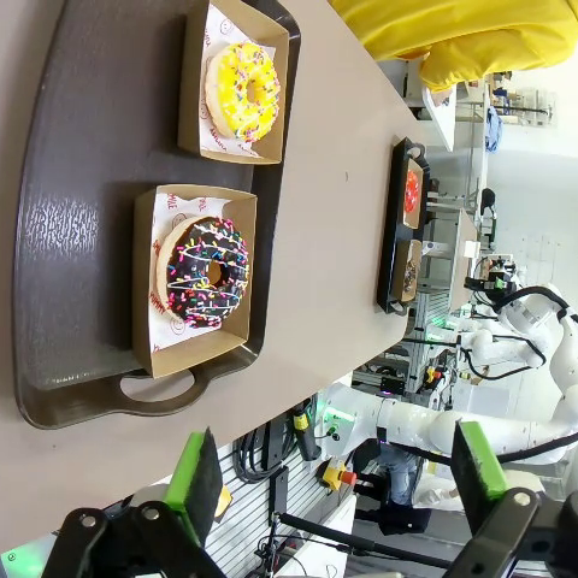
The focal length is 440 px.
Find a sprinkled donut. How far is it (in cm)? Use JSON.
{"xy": [200, 241], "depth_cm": 33.0}
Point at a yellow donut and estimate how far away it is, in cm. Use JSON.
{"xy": [241, 78], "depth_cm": 33.9}
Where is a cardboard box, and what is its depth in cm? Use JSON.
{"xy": [182, 355], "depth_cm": 34.9}
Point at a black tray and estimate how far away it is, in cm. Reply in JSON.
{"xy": [104, 125], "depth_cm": 26.6}
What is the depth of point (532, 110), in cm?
425.2
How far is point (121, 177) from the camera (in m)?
0.290
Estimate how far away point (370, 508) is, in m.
3.192
